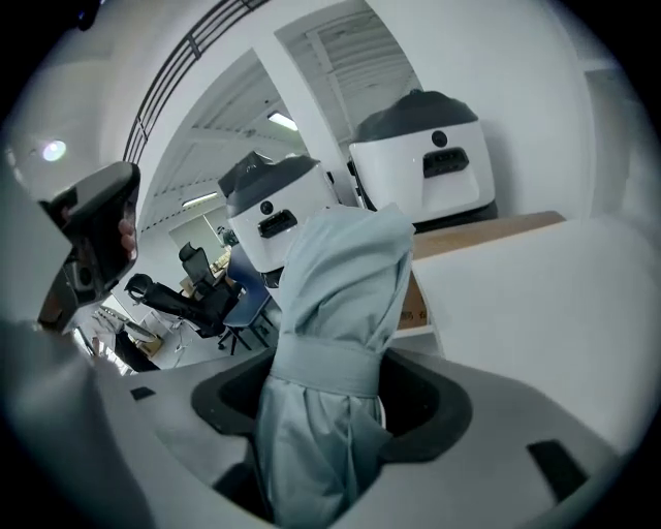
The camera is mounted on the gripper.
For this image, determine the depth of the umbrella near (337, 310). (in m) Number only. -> 0.088
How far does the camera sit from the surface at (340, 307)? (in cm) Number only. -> 8.8
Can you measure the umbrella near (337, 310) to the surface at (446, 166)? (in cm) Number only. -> 56.6
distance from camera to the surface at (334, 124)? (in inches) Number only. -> 139.3
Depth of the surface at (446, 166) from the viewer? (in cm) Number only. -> 36.5
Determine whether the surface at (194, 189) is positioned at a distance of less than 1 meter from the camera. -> no
